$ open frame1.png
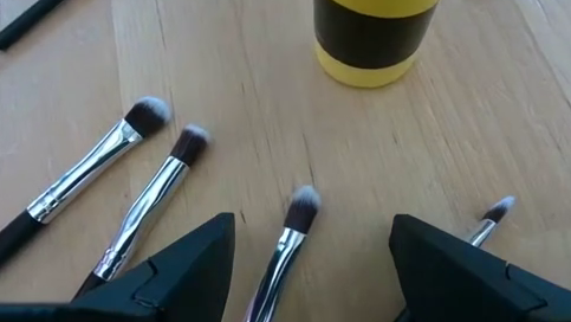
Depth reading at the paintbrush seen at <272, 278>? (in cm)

About 10.7 centimetres.

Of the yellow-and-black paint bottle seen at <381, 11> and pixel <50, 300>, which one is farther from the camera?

Pixel <50, 300> is the farther one.

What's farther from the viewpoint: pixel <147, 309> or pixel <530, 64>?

Pixel <530, 64> sits farther back.

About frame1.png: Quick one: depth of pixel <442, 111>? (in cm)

Roughly 12.0 centimetres from the viewpoint.

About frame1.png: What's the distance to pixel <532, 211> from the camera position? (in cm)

Roughly 10.9 centimetres.

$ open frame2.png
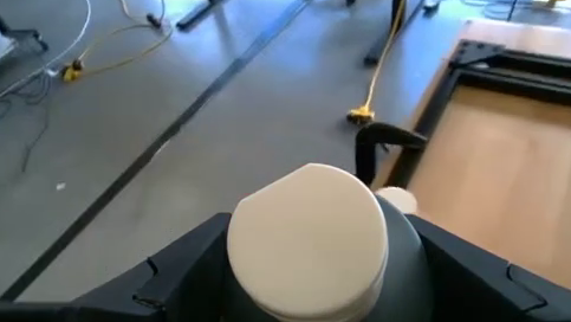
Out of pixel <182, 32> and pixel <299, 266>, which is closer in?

pixel <299, 266>

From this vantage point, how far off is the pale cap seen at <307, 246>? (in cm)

7.1 centimetres or so.

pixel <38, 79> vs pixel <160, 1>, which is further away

Probably pixel <160, 1>.

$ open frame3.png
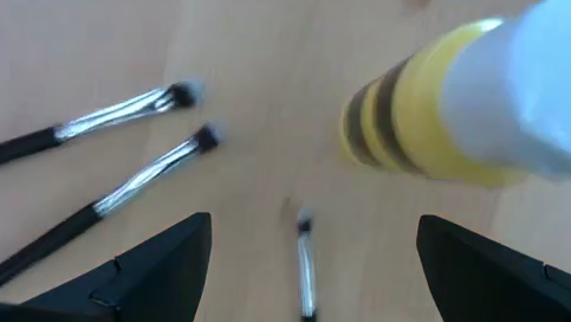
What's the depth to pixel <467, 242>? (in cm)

8.5 centimetres or so.

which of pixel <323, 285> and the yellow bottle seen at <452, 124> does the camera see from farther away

I think pixel <323, 285>.

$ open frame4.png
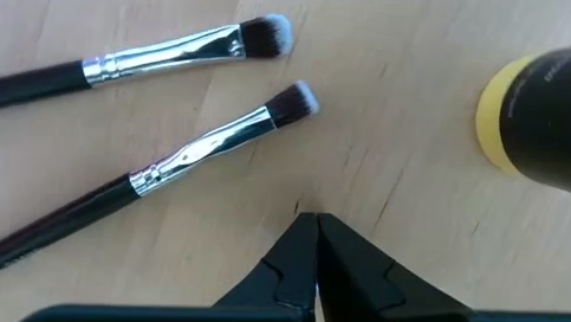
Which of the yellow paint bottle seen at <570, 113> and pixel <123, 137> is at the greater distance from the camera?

Pixel <123, 137>.

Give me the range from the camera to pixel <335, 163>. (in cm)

The camera is 10.2 centimetres from pixel <335, 163>.

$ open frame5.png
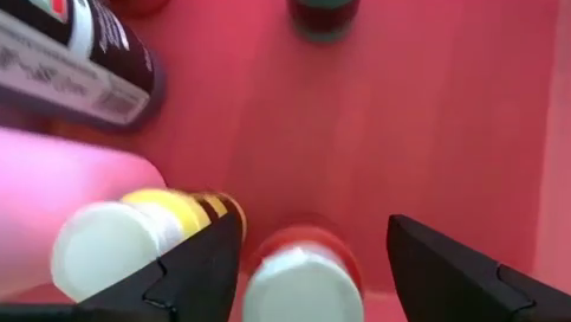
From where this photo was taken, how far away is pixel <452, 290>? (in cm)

I'd say 7.3 centimetres.

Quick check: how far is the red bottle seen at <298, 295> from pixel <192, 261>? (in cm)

I'd say 2.5 centimetres.

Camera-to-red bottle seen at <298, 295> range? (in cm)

About 8.3 centimetres from the camera.

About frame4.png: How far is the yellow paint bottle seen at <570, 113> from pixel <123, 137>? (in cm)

The distance is about 10.0 centimetres.

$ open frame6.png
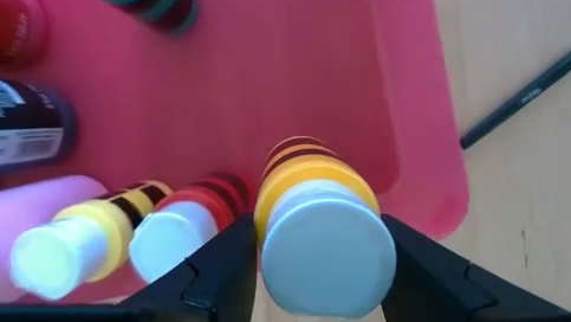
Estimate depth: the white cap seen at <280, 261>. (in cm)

That's 7.4 centimetres.

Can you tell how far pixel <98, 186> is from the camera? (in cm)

It's roughly 22.7 centimetres from the lens.

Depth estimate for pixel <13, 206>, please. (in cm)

It's 16.5 centimetres away.

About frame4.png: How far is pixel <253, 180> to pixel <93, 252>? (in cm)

It comes to 4.9 centimetres.

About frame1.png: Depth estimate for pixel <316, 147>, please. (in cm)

12.0 centimetres from the camera.

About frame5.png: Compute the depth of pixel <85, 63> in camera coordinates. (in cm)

12.3 centimetres or so.

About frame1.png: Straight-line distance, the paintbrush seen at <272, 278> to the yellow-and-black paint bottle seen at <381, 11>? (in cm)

It's about 7.5 centimetres.

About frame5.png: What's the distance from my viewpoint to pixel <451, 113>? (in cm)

18.3 centimetres.

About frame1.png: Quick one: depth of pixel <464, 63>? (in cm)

12.4 centimetres.

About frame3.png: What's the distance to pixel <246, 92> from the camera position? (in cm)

Roughly 14.7 centimetres.

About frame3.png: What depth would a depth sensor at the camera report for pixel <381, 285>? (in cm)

Approximately 15.3 centimetres.

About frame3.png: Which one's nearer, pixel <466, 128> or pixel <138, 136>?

pixel <466, 128>

